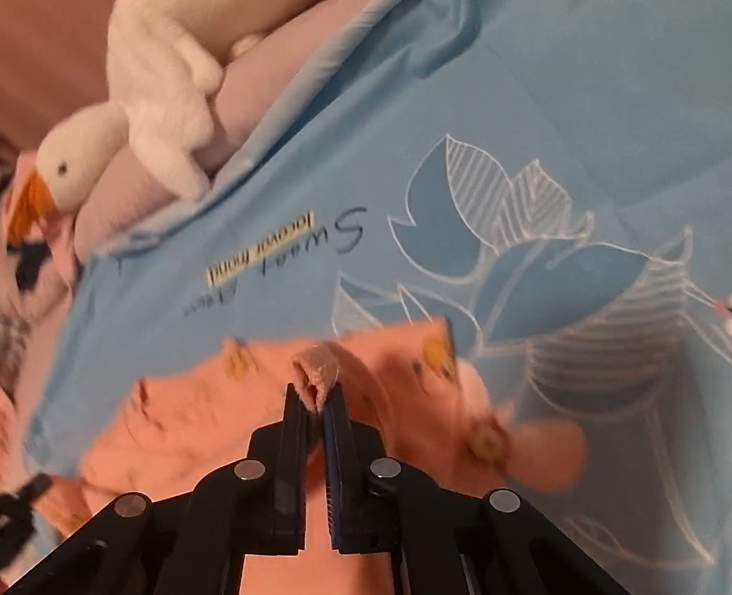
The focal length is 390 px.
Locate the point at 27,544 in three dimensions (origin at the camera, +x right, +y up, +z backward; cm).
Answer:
(-31.8, -24.9, -20.8)

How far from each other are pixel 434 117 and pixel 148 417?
0.997 ft

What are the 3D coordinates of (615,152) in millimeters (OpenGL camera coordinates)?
(130, 72, -158)

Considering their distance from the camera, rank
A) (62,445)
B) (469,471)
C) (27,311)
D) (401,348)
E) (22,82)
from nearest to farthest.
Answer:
1. (469,471)
2. (401,348)
3. (62,445)
4. (27,311)
5. (22,82)

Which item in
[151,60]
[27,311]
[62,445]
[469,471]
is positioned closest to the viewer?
[469,471]

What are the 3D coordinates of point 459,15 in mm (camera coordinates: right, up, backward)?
(78, 206, -226)

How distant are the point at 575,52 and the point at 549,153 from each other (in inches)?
3.52

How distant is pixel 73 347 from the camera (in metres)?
0.40

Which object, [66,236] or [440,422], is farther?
[66,236]

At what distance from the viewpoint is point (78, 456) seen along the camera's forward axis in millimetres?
315

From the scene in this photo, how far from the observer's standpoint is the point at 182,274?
32.3 cm

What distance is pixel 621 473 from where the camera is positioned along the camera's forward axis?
0.11 metres

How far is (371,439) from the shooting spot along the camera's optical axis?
9.5 centimetres

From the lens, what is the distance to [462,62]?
24.0 centimetres

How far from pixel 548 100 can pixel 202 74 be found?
304 mm

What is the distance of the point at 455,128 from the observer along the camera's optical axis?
22.5cm

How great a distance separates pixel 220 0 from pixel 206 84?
0.350ft

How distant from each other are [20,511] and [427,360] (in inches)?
14.15

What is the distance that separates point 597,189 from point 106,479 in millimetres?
394

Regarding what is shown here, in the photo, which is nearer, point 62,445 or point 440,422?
point 440,422

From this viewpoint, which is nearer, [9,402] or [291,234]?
[291,234]

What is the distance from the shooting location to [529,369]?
146mm

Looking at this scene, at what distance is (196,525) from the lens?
0.06 metres
